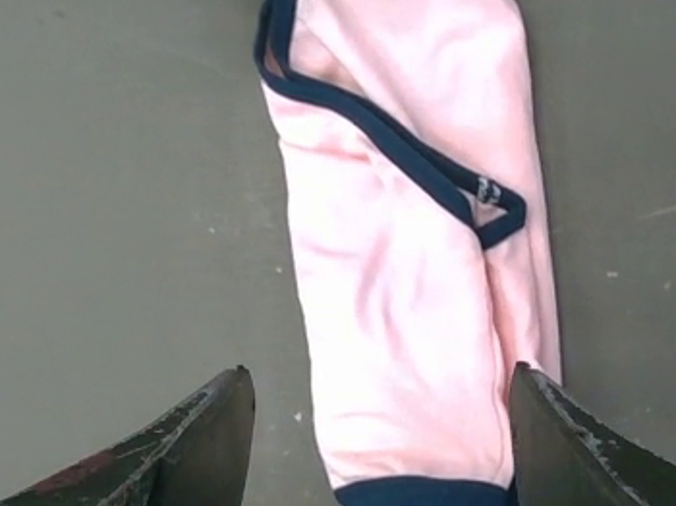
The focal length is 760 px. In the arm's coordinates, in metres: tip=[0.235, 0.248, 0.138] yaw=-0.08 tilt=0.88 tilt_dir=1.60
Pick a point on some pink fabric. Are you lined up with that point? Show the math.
Pink fabric: at (423, 319)
Where the gripper would land, going straight down: (427, 348)
Gap right in the image: about -0.002 m
Gap up in the image: about 0.009 m
Image right, in the arm's axes = (cos(yaw), sin(yaw)) = (cos(-0.08), sin(-0.08)) = (0.997, -0.080)
Image up, in the arm's axes = (-sin(yaw), cos(yaw)) = (0.080, 0.997)
Move = gap right * image right + gap up * image up = -0.002 * (0.997, -0.080) + 0.009 * (0.080, 0.997) = (-0.001, 0.009) m
Target = tip + move = (0.235, 0.248) + (-0.001, 0.009) = (0.234, 0.257) m
Length of the move = sqrt((-0.001)^2 + 0.009^2) = 0.009 m
Lined up (within 0.02 m)? 0.009 < 0.02, so yes
